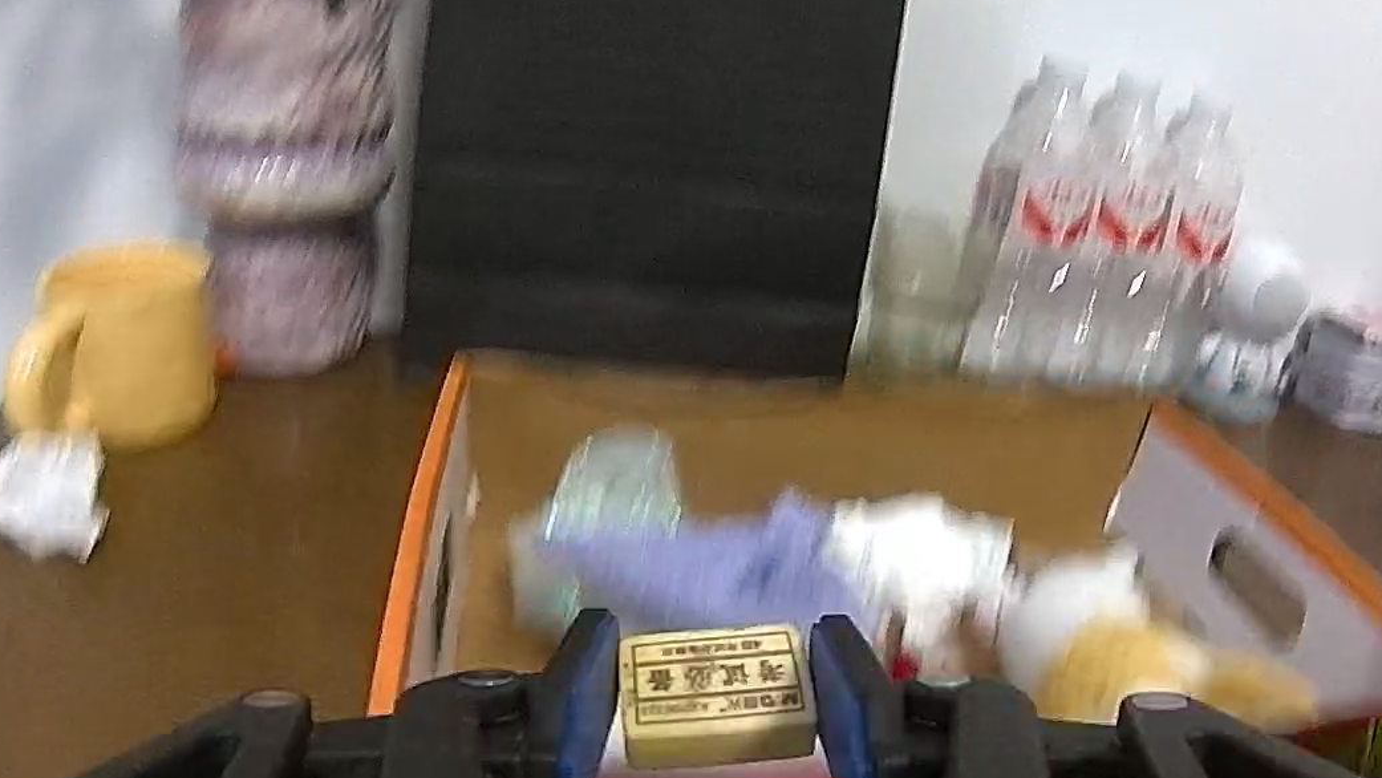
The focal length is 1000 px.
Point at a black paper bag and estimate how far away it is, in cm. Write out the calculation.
Position in the image: (659, 101)
Edges: (421, 79), (886, 131)
Apparent span = √((886 - 421)² + (131 - 79)²) = 468 px
Actual span ≈ 25.1 cm
Distance from the camera = focal length · actual span / apparent span = 1000 · 25.1 / 468 = 53.6 cm
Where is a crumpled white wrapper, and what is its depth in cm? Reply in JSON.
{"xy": [15, 493], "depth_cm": 34.6}
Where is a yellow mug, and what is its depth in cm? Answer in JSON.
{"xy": [121, 340], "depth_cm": 41.4}
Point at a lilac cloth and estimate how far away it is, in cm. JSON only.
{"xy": [712, 552], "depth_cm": 34.0}
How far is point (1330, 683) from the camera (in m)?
0.311
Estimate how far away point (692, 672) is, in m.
0.139
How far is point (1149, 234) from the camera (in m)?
0.640
